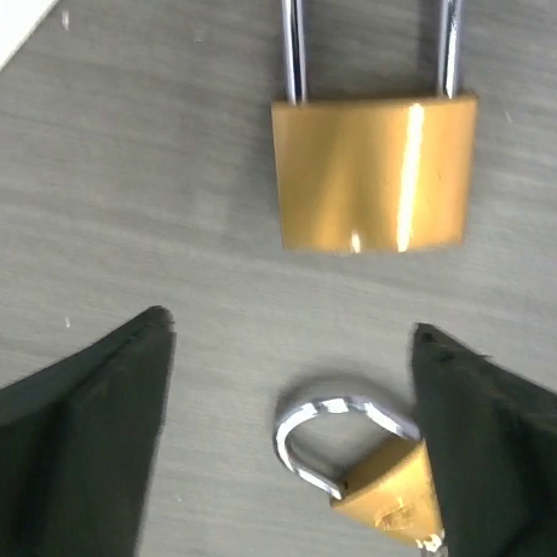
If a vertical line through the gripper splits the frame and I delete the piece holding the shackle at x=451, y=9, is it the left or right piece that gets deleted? right
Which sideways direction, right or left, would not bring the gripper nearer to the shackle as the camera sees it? left
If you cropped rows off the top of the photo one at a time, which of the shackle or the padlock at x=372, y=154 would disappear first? the shackle
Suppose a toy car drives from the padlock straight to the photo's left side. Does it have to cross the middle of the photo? yes
